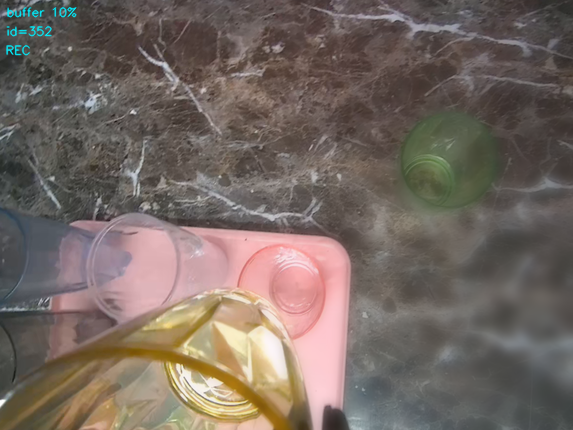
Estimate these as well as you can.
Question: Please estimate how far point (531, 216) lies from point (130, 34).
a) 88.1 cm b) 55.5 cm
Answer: b) 55.5 cm

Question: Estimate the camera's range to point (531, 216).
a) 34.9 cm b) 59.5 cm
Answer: a) 34.9 cm

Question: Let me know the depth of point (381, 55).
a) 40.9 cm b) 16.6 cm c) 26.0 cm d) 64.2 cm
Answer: a) 40.9 cm

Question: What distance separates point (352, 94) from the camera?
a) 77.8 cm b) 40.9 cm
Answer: b) 40.9 cm

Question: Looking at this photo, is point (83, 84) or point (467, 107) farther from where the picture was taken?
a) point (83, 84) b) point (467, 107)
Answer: a) point (83, 84)

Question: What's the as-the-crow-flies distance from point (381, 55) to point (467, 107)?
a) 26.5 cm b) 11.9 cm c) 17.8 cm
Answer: b) 11.9 cm

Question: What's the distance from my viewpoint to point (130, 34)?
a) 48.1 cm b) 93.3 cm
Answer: a) 48.1 cm

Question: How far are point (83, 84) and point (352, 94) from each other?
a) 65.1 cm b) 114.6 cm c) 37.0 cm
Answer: c) 37.0 cm

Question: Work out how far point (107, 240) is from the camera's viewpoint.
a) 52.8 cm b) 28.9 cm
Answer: b) 28.9 cm

